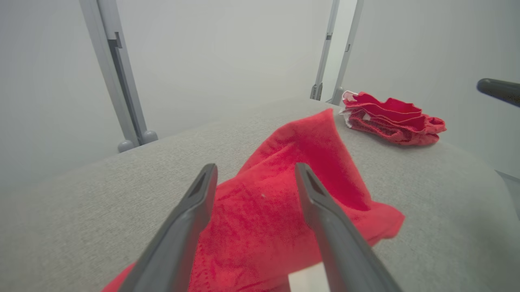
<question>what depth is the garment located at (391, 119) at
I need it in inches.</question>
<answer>12.8</answer>
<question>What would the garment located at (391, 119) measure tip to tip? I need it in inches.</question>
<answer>6.1</answer>
